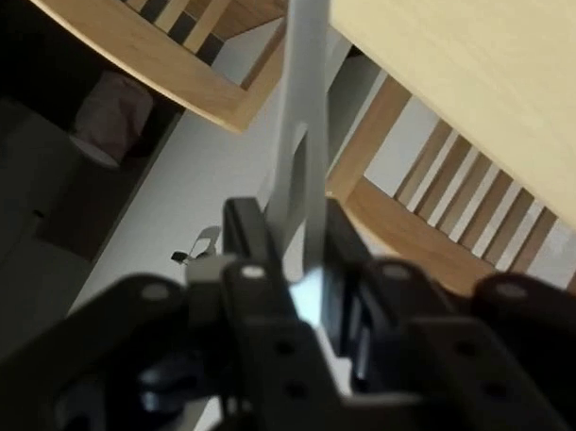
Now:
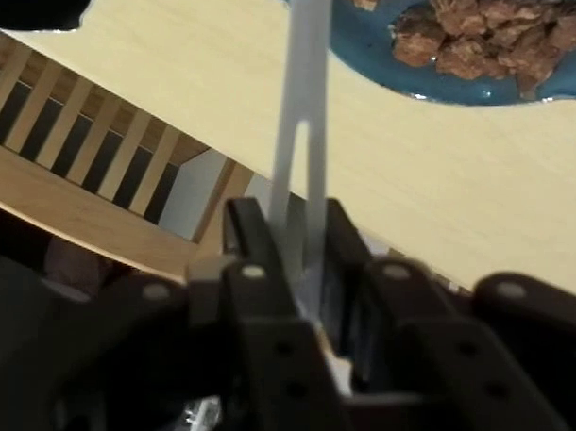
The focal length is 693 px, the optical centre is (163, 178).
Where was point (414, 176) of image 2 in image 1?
[487, 37]
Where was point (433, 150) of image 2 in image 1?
[517, 6]
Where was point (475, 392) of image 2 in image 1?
on the gripper
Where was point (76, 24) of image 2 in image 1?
out of view
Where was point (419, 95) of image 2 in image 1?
out of view
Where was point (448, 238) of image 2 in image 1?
[503, 113]
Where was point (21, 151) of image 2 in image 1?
out of view
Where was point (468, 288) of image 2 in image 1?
[509, 172]
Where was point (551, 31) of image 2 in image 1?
out of view
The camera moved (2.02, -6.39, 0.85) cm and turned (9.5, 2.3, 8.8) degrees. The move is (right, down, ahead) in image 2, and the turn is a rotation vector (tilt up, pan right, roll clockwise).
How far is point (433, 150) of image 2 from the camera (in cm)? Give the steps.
In image 1: (517, 6)
Lens distortion: small
With the camera's turn undone = (517, 6) rotated by (-9.5, -2.3, -8.8) degrees = (452, 79)
Disparity in y = 79 - 150 = -71 px
Pixels from centre = 79 - 178 = -99 px
Depth = (focal length · move down - pixels from centre · move ahead) / disparity = (693 · (-6.39) - (-99) · 0.85) / (-71) = (-4428.27 - (-84.15)) / (-71) = -4344.12 / (-71) = 61.2 cm
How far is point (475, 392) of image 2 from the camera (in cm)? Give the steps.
In image 1: it moves with the camera, so can't triangulate
Depth by eye ≈ 8.8 cm
